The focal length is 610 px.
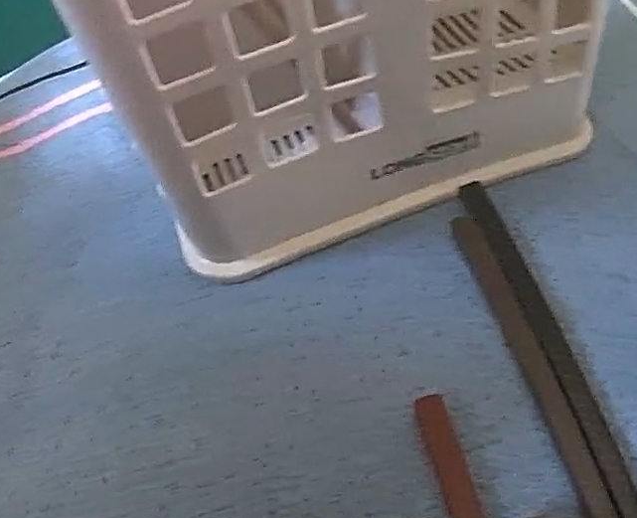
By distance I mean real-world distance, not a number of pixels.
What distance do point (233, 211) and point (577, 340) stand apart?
9.5cm

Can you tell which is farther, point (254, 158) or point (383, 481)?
point (254, 158)

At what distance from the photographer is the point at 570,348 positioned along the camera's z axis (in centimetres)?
13.9

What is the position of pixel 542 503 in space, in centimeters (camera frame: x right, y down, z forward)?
(4.8, 5.2, 11.8)

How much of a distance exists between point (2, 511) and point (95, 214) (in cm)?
10.2

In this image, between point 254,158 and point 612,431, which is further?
point 254,158

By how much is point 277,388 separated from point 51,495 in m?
0.07

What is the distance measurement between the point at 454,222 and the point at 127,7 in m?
0.10

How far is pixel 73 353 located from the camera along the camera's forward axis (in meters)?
0.16

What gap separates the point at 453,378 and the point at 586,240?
58mm

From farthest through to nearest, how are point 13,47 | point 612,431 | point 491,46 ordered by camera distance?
1. point 13,47
2. point 491,46
3. point 612,431

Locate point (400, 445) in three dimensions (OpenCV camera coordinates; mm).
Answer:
(19, 42, 134)

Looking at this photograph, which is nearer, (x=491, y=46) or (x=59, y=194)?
(x=491, y=46)

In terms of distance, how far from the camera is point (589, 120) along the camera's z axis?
7.55 inches

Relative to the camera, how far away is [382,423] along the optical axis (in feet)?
0.45

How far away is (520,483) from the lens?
0.12 metres

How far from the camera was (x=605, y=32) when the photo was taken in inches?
8.45

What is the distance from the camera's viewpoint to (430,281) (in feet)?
0.53

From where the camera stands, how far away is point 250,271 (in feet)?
0.57

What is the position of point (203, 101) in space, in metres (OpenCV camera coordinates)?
(-0.026, -0.036, 0.135)

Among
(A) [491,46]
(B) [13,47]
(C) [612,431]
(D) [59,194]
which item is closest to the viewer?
(C) [612,431]

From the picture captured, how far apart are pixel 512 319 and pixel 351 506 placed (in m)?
0.06

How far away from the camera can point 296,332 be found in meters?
0.16
